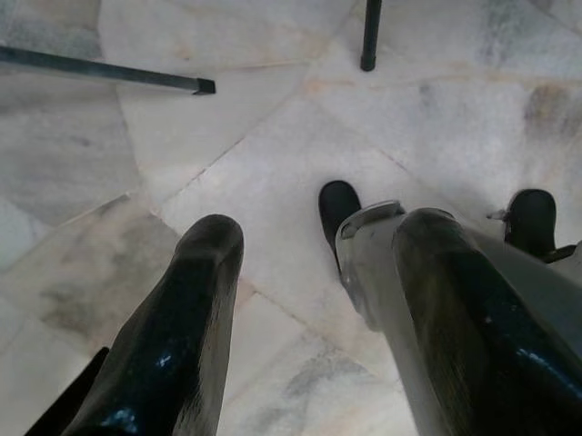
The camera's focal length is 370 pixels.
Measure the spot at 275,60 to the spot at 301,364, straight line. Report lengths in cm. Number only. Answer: 50.9
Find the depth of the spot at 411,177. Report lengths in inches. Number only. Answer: 23.5
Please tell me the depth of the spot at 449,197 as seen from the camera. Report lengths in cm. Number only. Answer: 59.7
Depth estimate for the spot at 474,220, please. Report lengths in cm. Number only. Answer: 59.9
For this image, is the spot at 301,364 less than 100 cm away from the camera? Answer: yes
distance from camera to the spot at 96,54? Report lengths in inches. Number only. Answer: 23.2
